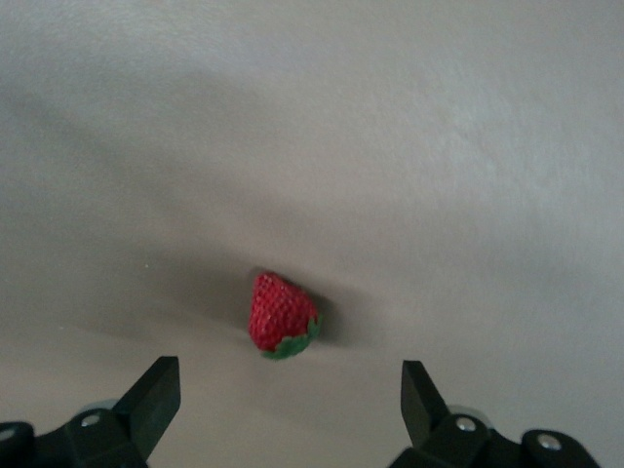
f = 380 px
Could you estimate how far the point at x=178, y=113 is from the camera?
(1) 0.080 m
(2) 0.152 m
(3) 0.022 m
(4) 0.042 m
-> (2)
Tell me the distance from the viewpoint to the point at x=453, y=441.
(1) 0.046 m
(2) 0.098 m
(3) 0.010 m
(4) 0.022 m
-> (2)
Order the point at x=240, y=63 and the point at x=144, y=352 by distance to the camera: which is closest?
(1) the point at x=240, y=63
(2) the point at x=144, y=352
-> (1)
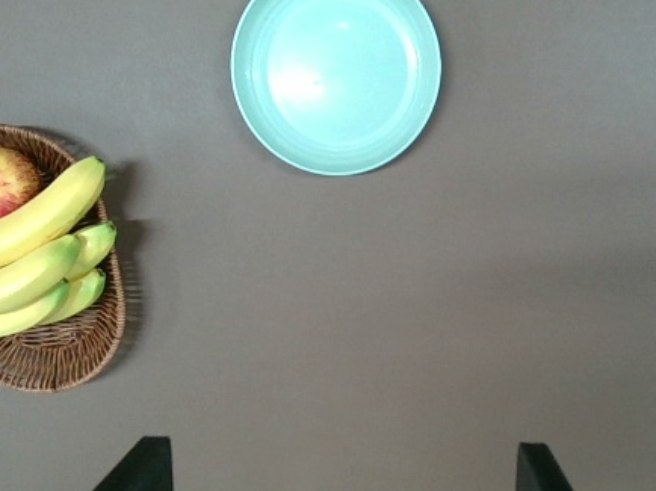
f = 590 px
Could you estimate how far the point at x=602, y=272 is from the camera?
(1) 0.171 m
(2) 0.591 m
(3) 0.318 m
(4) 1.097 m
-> (2)
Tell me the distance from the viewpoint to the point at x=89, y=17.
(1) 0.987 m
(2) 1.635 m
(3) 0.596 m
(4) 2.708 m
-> (3)
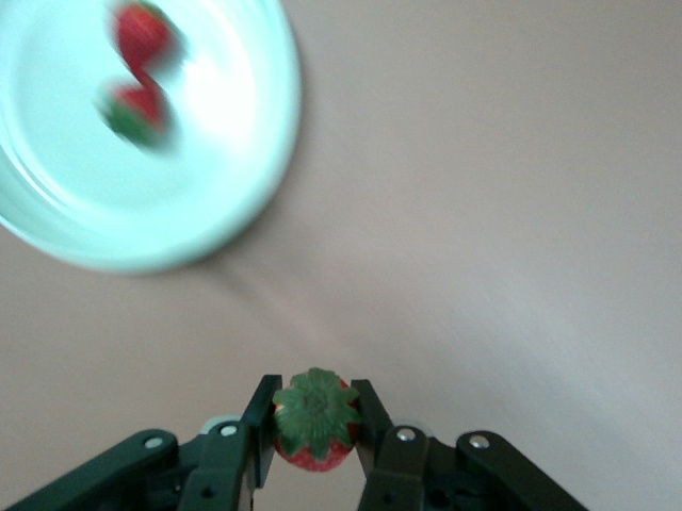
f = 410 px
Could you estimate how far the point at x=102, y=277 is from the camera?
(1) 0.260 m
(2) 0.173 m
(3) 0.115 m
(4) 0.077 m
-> (1)
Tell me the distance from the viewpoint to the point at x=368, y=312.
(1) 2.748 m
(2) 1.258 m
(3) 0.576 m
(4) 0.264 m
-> (4)
